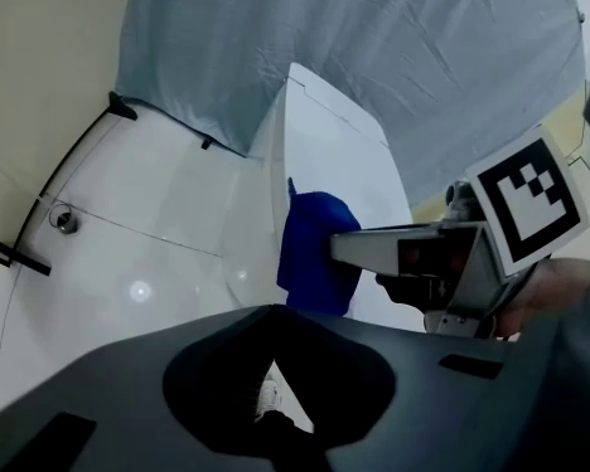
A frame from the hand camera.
**Question:** Compute the depth of the point at (361,121) in camera coordinates.
(A) 24 centimetres
(B) 5 centimetres
(C) 52 centimetres
(D) 11 centimetres
**Answer:** C

**Question:** From the camera, how far is the point at (406,120)?
(A) 71 centimetres
(B) 130 centimetres
**Answer:** A

**Question:** What's the range from the camera to the point at (291,219)?
(A) 29 centimetres
(B) 19 centimetres
(C) 45 centimetres
(D) 13 centimetres
**Answer:** B

**Question:** which is nearer, the point at (295,218) or the point at (133,222)
(A) the point at (295,218)
(B) the point at (133,222)
**Answer:** A

**Question:** What's the z-distance of the point at (300,195) from the camera?
(A) 19 centimetres
(B) 65 centimetres
(C) 119 centimetres
(D) 35 centimetres
**Answer:** A

